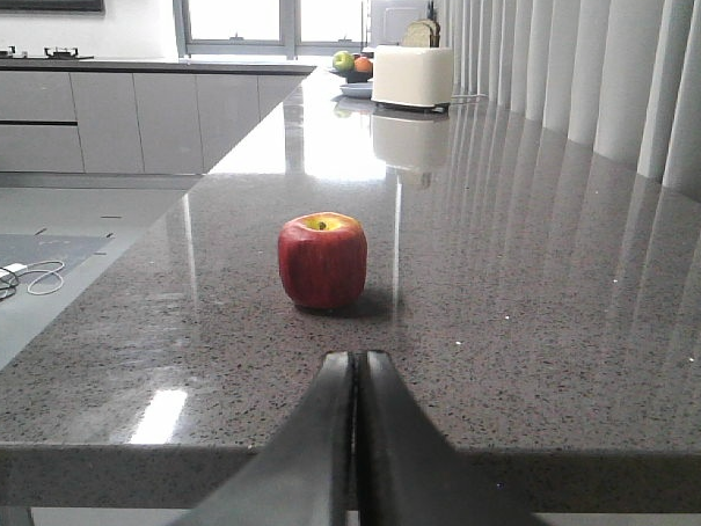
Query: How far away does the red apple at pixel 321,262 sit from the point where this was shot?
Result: The camera's distance to the red apple at pixel 321,262 comes out to 0.411 m.
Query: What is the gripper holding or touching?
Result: Nothing
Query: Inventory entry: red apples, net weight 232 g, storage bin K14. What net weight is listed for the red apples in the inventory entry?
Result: The listed net weight is 232 g.
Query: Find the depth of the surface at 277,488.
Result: The scene depth at the surface at 277,488 is 0.072 m.
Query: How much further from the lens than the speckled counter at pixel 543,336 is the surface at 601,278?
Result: Along the optical axis, the surface at 601,278 lies beyond the speckled counter at pixel 543,336 by 0.095 m.
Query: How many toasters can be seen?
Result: There is one toaster.
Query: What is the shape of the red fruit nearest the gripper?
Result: It is roundish, with a slightly boxy outline and a flattened top.
